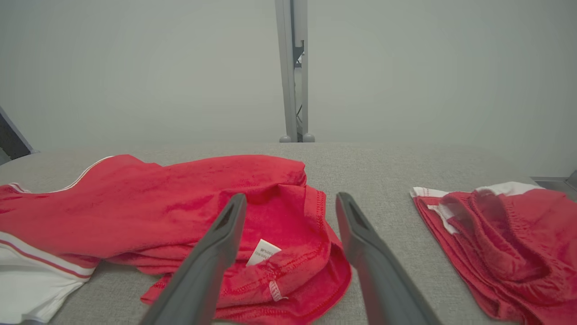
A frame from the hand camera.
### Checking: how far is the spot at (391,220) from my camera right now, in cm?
24.8

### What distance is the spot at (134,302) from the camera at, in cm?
19.3

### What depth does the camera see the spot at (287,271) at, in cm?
17.0

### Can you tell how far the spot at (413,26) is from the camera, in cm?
52.5

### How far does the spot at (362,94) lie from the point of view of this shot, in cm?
62.9

